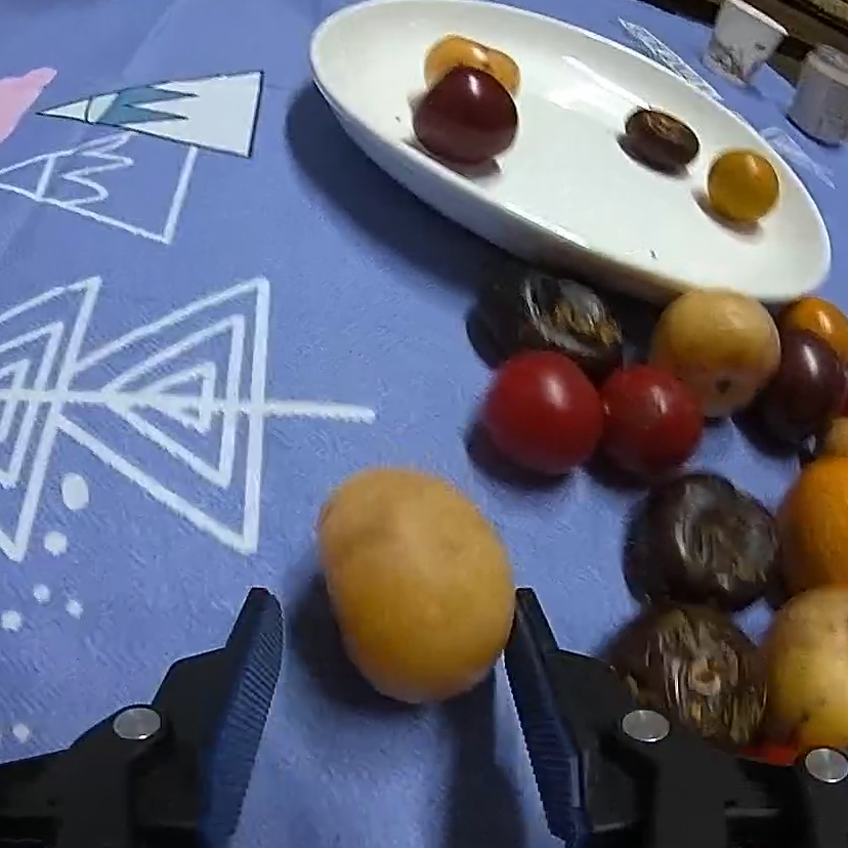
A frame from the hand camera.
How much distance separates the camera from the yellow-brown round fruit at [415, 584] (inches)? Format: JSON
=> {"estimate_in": 3.9}
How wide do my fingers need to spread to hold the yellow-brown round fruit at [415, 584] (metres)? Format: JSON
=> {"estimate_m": 0.032}
